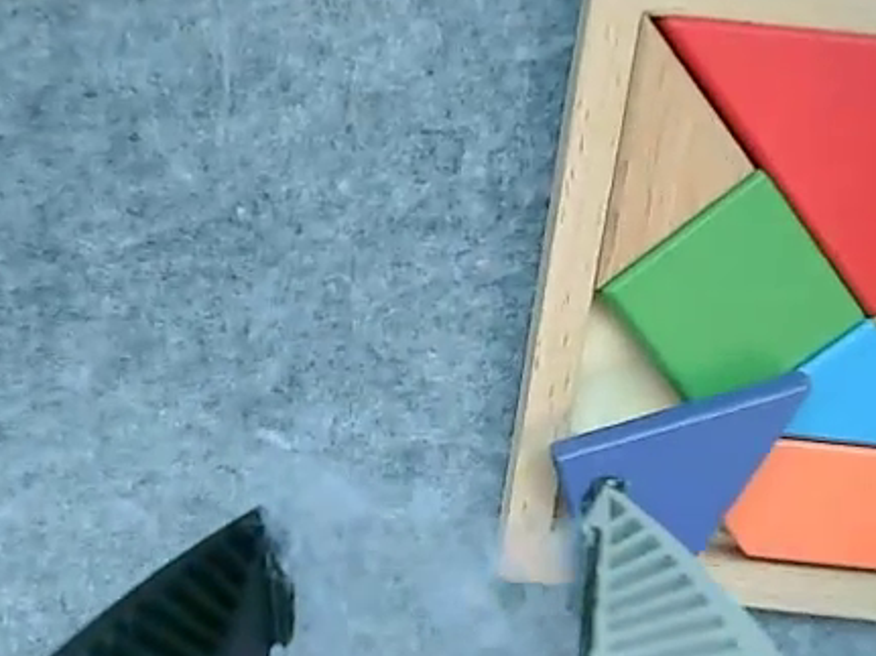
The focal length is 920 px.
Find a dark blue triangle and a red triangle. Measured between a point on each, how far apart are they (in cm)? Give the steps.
Dark blue triangle: at (696, 460), depth: about 16.9 cm
Red triangle: at (862, 120), depth: about 16.0 cm
Offset across the image: about 6.5 cm
Depth offset = 16.9 - 16.0 = 0.9 cm
Total distance = sqrt(offset across the image^2 + depth offset^2) = sqrt(6.5^2 + 0.9^2) = 6.6 cm
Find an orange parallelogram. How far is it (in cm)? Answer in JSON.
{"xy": [844, 512], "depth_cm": 17.9}
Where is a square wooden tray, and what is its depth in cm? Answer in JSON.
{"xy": [574, 208], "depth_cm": 16.7}
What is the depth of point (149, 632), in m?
0.103
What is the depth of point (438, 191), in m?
0.176
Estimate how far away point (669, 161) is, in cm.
16.4
